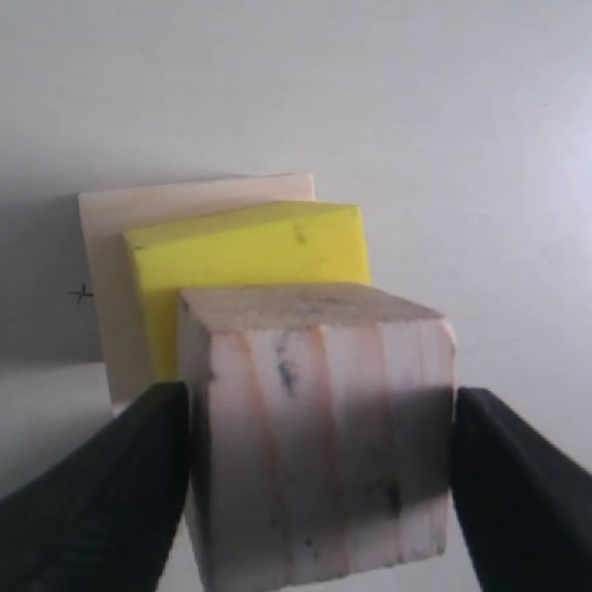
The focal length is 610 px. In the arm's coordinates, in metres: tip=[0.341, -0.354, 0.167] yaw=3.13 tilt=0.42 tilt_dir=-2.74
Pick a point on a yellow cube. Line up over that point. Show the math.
Yellow cube: pixel (283, 241)
Going straight down, the gripper lands at: (329, 430)
Error right in the image ≈ 0.005 m (measured parallel to the ground, though from here the point appears left of the landing spot)
Error up in the image ≈ 0.032 m
Image right, in the arm's axes = (cos(yaw), sin(yaw)) = (cos(3.13), sin(3.13)) = (-1.000, 0.012)
Image up, in the arm's axes = (-sin(yaw), cos(yaw)) = (-0.012, -1.000)
Move = error right × image right + error up × image up = 0.005 × (-1.000, 0.012) + 0.032 × (-0.012, -1.000) = (-0.005, -0.032) m
Target = tip + move = (0.341, -0.354) + (-0.005, -0.032) = (0.336, -0.386) m
Distance to move = √((-0.005)² + (-0.032)²) = 0.032 m
Lined up to begin with (within 0.02 m)? 0.032 ≥ 0.02, so no
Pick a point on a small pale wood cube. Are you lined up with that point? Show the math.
Small pale wood cube: pixel (321, 382)
Going straight down, the gripper lands at: (329, 430)
Error right in the image ≈ -0.006 m
Error up in the image ≈ 0.015 m
Image right, in the arm's axes = (cos(yaw), sin(yaw)) = (cos(3.13), sin(3.13)) = (-1.000, 0.012)
Image up, in the arm's axes = (-sin(yaw), cos(yaw)) = (-0.012, -1.000)
Move = error right × image right + error up × image up = -0.006 × (-1.000, 0.012) + 0.015 × (-0.012, -1.000) = (0.006, -0.015) m
Target = tip + move = (0.341, -0.354) + (0.006, -0.015) = (0.347, -0.369) m
Distance to move = √(0.006² + (-0.015)²) = 0.016 m
Lined up (within 0.02 m)? 0.016 < 0.02, so yes
